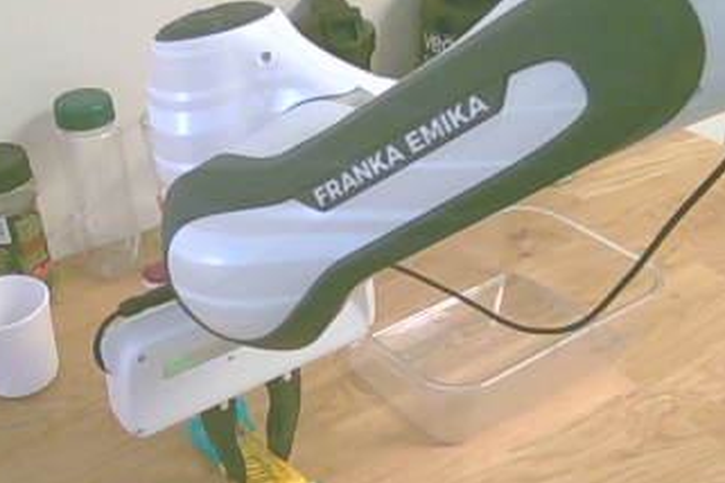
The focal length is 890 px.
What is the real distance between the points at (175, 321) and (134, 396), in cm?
5.4
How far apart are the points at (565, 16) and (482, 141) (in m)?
0.05
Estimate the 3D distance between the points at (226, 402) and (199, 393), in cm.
3.4
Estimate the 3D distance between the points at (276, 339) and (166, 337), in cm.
15.8
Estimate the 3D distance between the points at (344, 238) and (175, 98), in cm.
16.3
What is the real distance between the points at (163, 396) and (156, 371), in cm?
2.1
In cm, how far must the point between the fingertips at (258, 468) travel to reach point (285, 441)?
3.5
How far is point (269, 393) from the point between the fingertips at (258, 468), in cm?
6.6
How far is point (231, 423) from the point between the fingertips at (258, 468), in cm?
7.3
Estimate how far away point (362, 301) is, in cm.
63.0
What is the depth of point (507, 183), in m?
0.32
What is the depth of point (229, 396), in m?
0.62
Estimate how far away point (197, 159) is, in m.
0.49
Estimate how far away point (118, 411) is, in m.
0.58
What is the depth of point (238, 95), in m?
0.47
